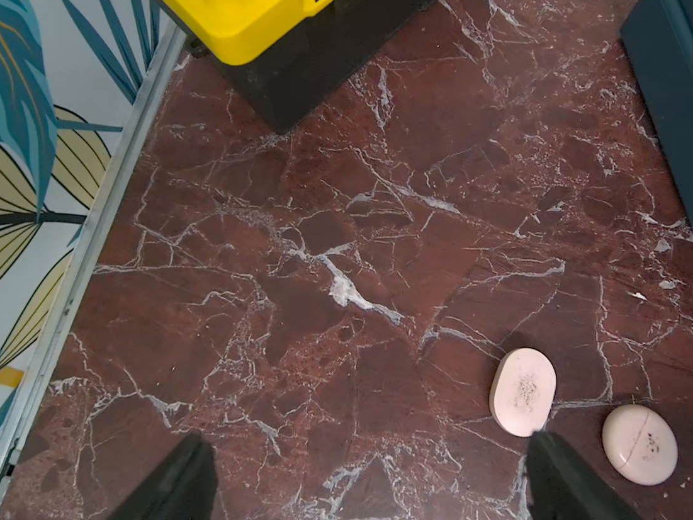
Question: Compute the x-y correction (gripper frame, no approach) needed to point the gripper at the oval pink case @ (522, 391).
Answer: right by 11.3 cm, then down by 16.4 cm

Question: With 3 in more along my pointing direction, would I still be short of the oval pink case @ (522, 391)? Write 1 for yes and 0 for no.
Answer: 1

